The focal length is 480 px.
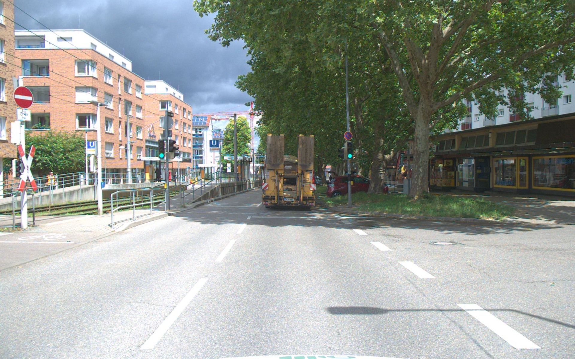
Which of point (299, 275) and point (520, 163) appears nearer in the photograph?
point (299, 275)

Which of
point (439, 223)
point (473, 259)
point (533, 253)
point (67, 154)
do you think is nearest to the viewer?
point (473, 259)

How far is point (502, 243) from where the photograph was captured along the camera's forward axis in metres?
11.2

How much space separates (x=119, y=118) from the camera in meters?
60.4

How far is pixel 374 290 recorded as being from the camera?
21.7 ft

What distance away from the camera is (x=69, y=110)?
2068 inches

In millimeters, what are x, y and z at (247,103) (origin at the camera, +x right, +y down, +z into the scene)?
(-2728, -4302, 29772)

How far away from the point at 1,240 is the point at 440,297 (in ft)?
33.1

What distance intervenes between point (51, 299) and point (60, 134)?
45.1m

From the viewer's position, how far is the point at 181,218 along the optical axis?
17.9 m

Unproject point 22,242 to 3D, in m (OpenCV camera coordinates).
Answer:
(-6.24, 1.45, 11.18)

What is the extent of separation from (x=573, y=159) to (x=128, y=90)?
184 ft

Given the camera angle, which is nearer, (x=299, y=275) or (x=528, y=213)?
(x=299, y=275)

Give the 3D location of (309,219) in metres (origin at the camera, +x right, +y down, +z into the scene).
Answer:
(0.64, 1.54, 18.24)

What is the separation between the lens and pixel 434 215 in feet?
59.5

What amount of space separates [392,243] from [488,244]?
2.13m

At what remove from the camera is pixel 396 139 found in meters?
29.1

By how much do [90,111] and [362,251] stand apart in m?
49.2

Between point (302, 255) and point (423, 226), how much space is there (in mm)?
7195

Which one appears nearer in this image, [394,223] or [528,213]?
[394,223]

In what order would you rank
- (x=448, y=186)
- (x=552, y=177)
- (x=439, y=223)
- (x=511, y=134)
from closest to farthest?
(x=439, y=223) → (x=552, y=177) → (x=511, y=134) → (x=448, y=186)

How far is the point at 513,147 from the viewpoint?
26.9m

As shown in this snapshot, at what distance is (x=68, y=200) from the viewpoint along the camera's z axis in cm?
3099
